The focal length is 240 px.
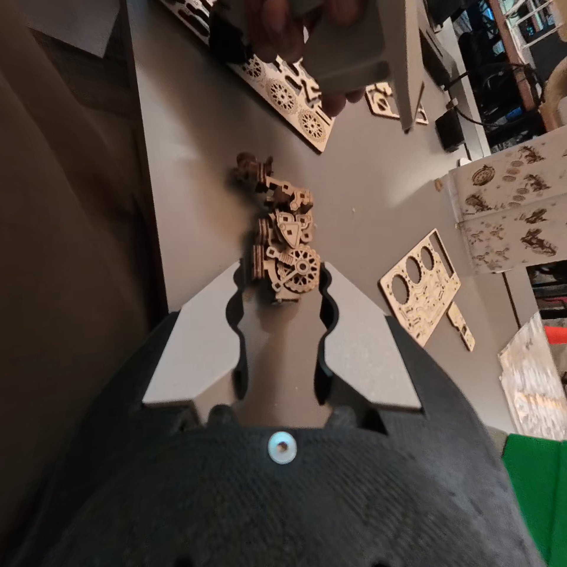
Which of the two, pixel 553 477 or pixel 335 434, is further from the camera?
pixel 553 477

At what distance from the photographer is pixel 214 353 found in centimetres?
7.5

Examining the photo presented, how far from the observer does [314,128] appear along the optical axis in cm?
22.9

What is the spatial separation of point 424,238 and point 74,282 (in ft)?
1.124

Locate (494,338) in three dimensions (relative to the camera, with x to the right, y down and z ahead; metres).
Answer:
(0.329, 0.087, 0.372)

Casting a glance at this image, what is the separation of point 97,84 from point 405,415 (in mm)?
243

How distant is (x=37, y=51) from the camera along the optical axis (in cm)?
10.7

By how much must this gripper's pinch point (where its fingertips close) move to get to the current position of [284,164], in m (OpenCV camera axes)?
(0.001, -0.087, 0.051)

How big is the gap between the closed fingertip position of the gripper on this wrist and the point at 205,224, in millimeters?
56

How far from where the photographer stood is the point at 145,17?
0.523 feet

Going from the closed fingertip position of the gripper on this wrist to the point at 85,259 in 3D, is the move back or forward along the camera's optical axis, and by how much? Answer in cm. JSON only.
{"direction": "back", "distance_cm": 4.9}

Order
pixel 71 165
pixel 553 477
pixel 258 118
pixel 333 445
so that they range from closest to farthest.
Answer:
pixel 333 445
pixel 71 165
pixel 258 118
pixel 553 477

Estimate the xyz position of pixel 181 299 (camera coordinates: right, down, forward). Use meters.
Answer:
(-0.059, 0.009, 0.137)

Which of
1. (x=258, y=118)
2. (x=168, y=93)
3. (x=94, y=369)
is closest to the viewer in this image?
(x=94, y=369)

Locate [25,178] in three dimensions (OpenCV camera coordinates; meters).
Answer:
(-0.095, -0.038, 0.087)

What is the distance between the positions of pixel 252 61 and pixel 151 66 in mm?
89

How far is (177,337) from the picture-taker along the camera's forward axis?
81mm

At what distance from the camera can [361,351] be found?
0.076 meters

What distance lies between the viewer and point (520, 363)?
409 mm

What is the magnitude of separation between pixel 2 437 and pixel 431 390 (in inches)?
4.80

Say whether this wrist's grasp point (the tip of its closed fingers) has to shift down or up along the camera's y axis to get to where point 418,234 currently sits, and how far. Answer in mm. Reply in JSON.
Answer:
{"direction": "up", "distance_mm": 49}

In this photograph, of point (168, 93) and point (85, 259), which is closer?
point (85, 259)

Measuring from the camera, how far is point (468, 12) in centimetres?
148.7

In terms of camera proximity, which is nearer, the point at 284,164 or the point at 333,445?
the point at 333,445

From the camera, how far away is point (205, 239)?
0.500 feet

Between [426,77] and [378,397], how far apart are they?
607 millimetres

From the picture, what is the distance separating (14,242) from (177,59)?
168 millimetres
